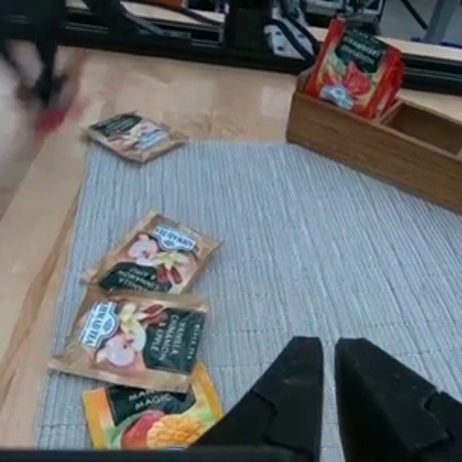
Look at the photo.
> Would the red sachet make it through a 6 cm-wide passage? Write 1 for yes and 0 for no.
0
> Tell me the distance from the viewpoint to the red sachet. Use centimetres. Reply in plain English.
I'd estimate 44.1 cm.
